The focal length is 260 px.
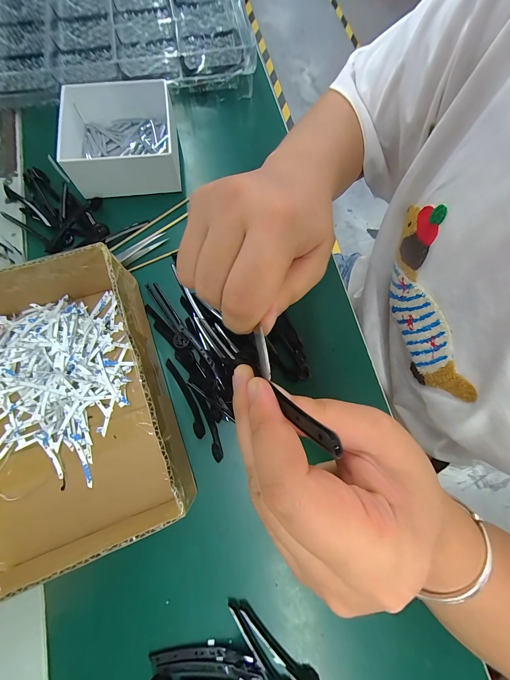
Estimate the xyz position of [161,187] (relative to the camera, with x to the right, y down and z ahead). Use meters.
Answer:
(-0.099, -0.161, 0.277)

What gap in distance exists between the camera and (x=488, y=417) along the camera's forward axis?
0.624 ft

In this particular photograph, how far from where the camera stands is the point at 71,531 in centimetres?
19.7

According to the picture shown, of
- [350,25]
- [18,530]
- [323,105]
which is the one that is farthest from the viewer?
[350,25]

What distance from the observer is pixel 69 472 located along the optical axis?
0.206m

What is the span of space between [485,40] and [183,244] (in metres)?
0.218

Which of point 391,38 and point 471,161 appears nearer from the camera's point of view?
point 471,161

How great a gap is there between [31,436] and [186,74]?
1.317 ft

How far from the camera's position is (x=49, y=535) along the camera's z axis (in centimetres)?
19.5

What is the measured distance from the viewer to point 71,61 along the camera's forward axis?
0.993ft

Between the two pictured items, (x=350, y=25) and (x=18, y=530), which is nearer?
(x=18, y=530)

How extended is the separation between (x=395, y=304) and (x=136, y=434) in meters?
0.275

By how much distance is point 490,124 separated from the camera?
16.4 centimetres

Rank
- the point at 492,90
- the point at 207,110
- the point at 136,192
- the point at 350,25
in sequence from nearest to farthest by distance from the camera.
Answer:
the point at 492,90 → the point at 136,192 → the point at 207,110 → the point at 350,25

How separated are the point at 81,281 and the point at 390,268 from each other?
1.005 ft

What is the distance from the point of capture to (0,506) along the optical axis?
0.198 m

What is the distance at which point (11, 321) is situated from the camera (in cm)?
22.6

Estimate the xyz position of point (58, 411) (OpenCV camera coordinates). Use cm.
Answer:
(-16.1, 5.9, 21.6)

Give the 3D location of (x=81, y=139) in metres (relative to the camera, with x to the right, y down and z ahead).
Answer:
(-0.192, -0.222, 0.292)

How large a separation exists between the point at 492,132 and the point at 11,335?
381 millimetres

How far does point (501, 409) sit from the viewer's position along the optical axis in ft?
0.587

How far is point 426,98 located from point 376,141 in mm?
52

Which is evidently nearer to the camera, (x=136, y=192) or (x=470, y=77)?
(x=470, y=77)
